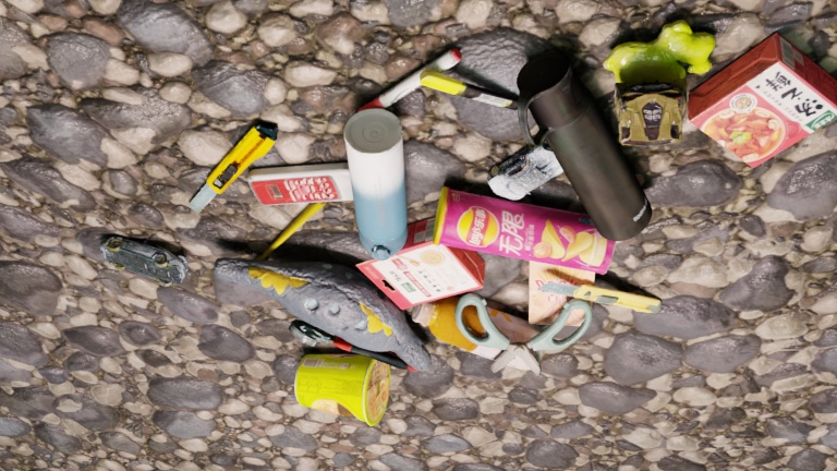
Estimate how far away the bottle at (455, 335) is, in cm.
138.1
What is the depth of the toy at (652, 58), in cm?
99.1
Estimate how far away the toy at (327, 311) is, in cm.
135.9
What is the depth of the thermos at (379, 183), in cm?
115.7
